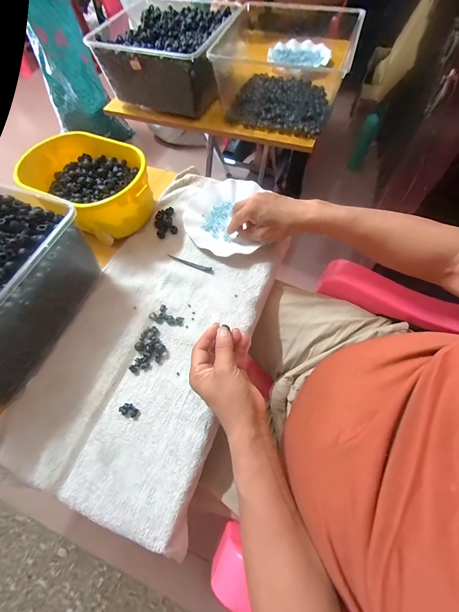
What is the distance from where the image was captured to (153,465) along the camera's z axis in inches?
13.40

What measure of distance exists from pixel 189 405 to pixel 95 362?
0.544 feet

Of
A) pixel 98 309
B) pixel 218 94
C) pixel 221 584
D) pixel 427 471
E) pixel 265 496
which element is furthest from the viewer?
pixel 218 94

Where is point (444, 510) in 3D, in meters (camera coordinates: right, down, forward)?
(0.152, 0.145, 0.184)

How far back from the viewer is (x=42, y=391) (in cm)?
38.9

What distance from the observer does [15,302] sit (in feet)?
1.09

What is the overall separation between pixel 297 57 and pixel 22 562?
1.65 metres

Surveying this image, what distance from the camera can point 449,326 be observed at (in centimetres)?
42.0

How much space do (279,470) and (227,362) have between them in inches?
5.29

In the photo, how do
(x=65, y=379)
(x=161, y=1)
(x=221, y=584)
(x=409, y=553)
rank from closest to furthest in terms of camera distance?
1. (x=409, y=553)
2. (x=221, y=584)
3. (x=65, y=379)
4. (x=161, y=1)

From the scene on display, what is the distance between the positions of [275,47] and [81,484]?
1174mm

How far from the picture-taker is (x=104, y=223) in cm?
45.6

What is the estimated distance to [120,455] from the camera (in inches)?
13.67

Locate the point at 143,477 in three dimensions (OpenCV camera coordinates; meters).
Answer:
(-0.110, 0.221, 0.335)

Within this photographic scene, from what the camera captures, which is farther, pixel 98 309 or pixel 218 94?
pixel 218 94

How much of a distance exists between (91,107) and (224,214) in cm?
130.2

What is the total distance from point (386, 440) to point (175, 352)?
0.938ft

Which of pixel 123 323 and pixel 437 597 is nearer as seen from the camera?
pixel 437 597

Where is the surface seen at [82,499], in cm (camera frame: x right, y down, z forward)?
(-18.4, 24.3, 32.7)

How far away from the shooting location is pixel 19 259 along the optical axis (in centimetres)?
35.8

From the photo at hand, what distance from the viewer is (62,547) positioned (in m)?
0.72

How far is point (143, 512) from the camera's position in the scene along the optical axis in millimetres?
318

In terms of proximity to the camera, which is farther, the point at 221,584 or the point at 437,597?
the point at 221,584
